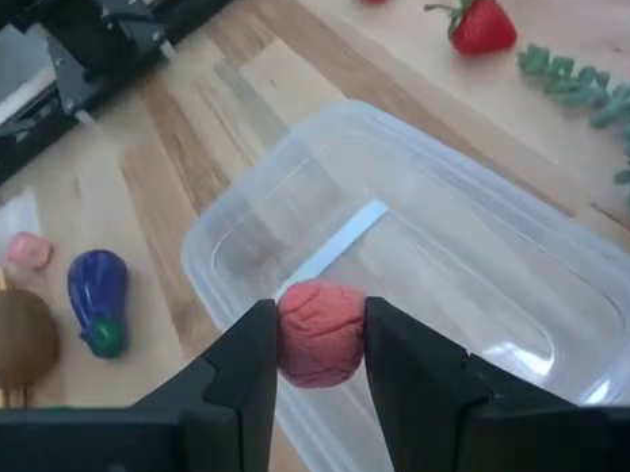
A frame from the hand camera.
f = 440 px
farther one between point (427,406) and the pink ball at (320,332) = the pink ball at (320,332)
